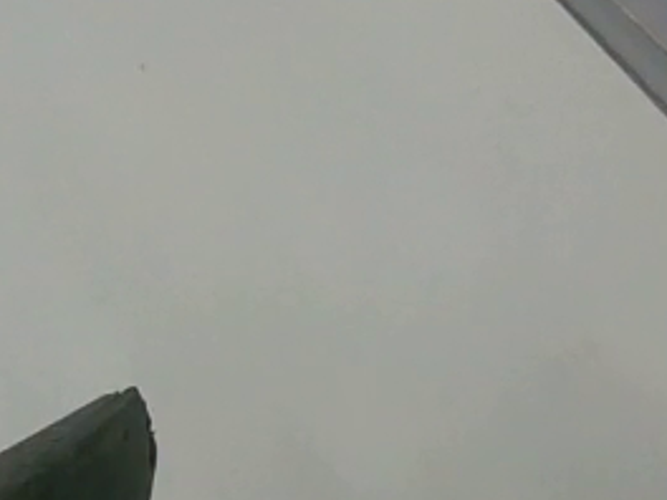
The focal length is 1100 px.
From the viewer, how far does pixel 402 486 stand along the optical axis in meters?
0.26

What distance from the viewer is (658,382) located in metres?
0.28

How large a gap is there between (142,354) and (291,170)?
0.08m

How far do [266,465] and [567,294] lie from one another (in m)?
0.10

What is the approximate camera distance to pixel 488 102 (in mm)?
353

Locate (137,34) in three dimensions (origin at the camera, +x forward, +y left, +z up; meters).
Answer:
(0.365, 0.061, 0.069)

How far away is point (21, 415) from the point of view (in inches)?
10.61

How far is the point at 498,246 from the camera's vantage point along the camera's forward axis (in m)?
0.31

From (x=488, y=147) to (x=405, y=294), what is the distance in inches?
2.60

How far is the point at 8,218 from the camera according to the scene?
310mm

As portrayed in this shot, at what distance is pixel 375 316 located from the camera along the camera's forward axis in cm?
29.3

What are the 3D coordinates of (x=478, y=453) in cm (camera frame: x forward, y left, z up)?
(26.7, -3.7, -5.0)

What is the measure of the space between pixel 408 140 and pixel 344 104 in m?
0.02

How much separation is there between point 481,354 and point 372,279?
0.04 m

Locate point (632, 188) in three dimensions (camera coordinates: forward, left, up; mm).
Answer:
(330, -93, 19)

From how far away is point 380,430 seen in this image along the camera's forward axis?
270 mm

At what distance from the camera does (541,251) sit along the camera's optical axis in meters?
0.31
